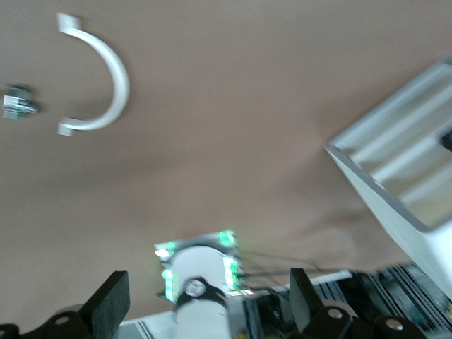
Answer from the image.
The in-plane displacement between the gripper axis and the white curved clip at column 68, row 22 amounts to 0.231 metres to the left and 0.265 metres up.
Along the camera's viewing axis, the white curved clip at column 68, row 22 is 0.409 metres out.
